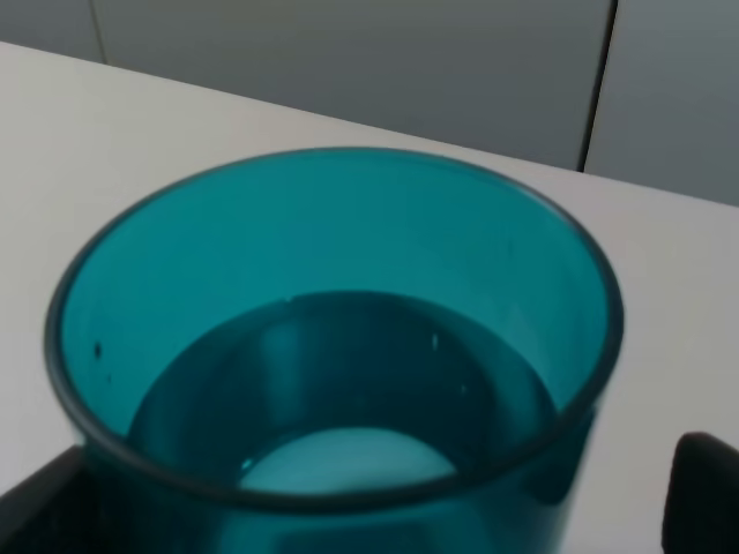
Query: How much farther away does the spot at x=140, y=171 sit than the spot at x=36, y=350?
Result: 7.6cm.
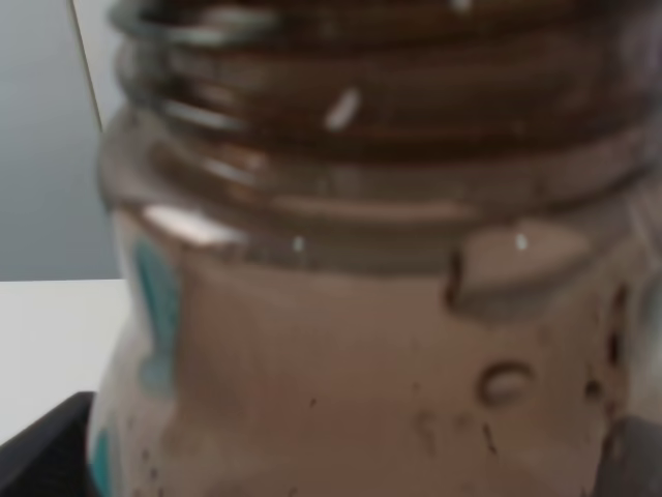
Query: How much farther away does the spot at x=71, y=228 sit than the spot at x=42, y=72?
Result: 7.0cm.
